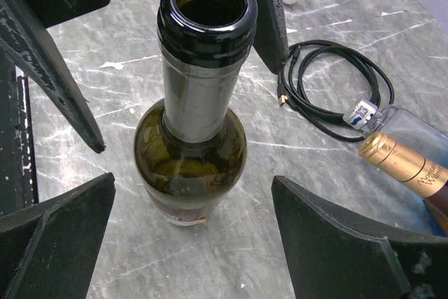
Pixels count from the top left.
Which is nearer the left edge of the frame, the gold cap near x=384, y=154 or the dark green wine bottle near x=190, y=140? -> the dark green wine bottle
A rangefinder aimed at the gold cap near x=384, y=154 accidentally measured the dark green wine bottle near x=190, y=140 instead. Is the resulting reading for the gold cap near x=384, y=154 too low or too high? -> too low
If the gripper must move toward the gold cap near x=384, y=154, should it shift left or right in this view? -> right
